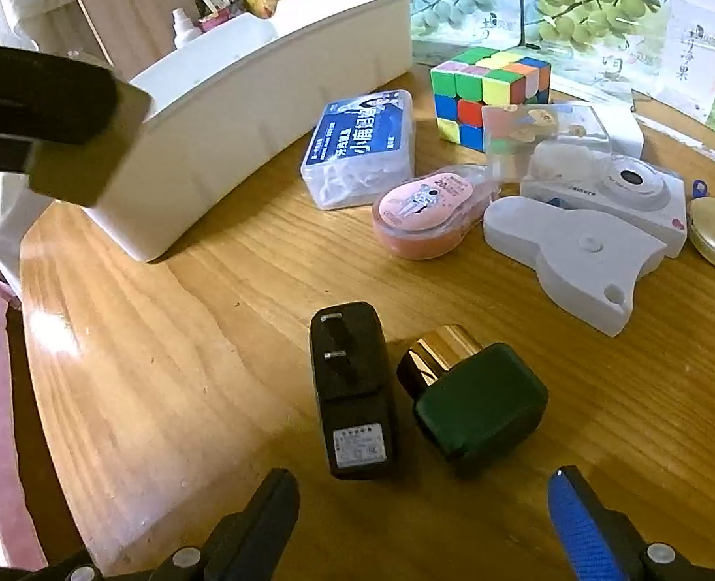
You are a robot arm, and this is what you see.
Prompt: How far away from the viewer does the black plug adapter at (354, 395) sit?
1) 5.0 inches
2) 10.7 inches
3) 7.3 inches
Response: 1

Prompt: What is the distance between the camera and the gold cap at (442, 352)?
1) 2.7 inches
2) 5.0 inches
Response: 2

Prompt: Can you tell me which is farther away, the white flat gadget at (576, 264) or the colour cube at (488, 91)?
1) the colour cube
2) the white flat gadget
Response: 1

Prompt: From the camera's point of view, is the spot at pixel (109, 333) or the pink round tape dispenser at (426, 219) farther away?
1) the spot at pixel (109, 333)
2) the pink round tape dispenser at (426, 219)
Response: 1

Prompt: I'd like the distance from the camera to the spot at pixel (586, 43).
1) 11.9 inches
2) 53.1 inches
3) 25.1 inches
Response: 1

